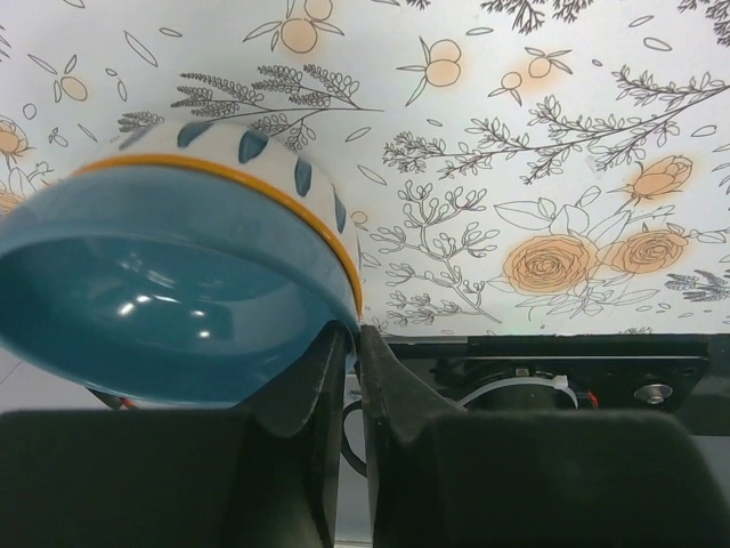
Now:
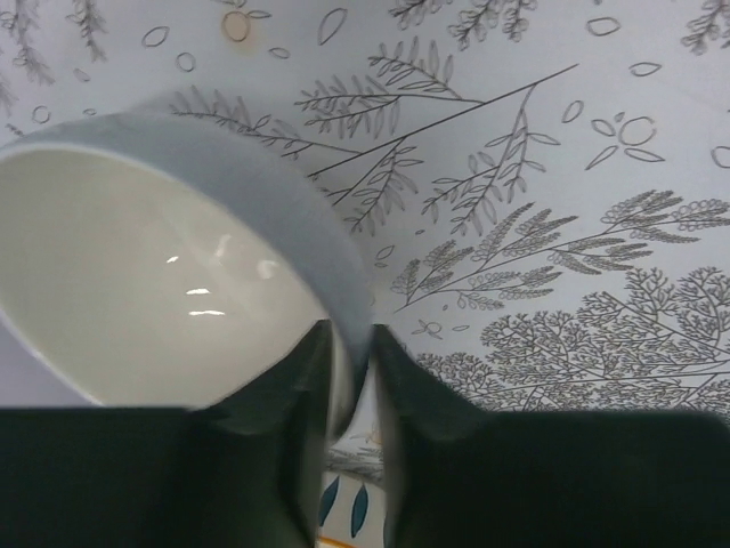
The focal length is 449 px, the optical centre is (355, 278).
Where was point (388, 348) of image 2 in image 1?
on the gripper
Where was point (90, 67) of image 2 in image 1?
out of view
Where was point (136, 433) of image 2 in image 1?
on the gripper
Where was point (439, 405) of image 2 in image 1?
on the gripper
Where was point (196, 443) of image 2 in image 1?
on the gripper
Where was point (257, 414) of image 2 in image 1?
on the gripper
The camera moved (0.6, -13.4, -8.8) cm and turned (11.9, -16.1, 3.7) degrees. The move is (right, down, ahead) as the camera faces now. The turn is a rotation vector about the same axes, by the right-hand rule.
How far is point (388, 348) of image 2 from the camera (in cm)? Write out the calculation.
In image 1: it moves with the camera, so can't triangulate
Depth by eye ≈ 11.6 cm
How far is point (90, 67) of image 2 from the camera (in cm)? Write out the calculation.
In image 1: out of view, so can't triangulate
Depth by eye ≈ 15.2 cm
